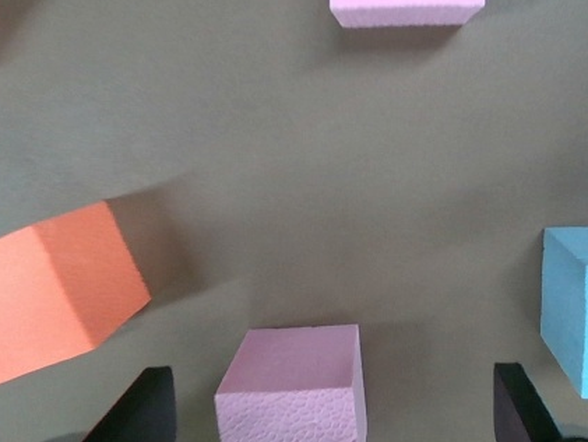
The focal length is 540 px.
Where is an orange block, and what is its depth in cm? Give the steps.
Pixel: (27, 301)
Edges: (9, 234), (59, 361)
Apparent size = sqrt((59 - 9)^2 + (361 - 234)^2) = 136 px
Physical size ≈ 5.9 cm
Distance from the camera = focal length * physical size / apparent size = 540 * 5.9 / 136 = 23.4 cm
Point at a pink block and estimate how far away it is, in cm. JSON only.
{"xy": [291, 413], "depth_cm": 23.1}
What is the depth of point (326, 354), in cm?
25.9
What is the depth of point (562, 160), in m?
0.271
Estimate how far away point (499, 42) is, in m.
0.263
